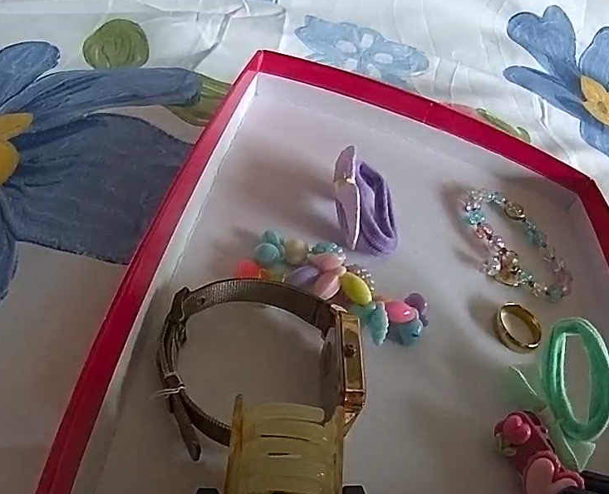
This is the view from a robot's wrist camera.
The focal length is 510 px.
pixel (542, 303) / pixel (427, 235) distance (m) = 0.062
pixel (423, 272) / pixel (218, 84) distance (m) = 0.185
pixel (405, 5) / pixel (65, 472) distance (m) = 0.503
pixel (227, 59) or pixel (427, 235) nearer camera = pixel (427, 235)
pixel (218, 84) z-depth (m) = 0.312
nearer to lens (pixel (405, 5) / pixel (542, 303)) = pixel (542, 303)
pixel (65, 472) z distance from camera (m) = 0.095
